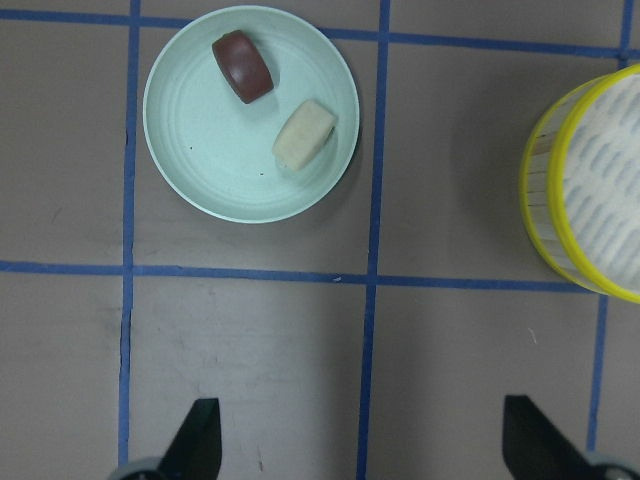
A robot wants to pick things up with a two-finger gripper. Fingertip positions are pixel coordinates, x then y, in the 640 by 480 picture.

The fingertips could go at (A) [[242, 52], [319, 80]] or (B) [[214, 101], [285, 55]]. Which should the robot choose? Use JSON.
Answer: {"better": "B", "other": "finger_hits_object"}

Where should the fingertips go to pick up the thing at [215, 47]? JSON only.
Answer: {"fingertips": [[218, 87], [271, 54]]}

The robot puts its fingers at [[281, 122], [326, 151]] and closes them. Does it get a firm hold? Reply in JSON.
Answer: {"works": true}

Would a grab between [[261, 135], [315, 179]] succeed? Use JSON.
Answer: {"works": true}

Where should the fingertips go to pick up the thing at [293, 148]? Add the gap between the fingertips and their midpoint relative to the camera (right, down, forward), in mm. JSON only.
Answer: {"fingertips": [[277, 119], [328, 156]], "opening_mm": 61, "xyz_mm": [-20, -97, 445]}

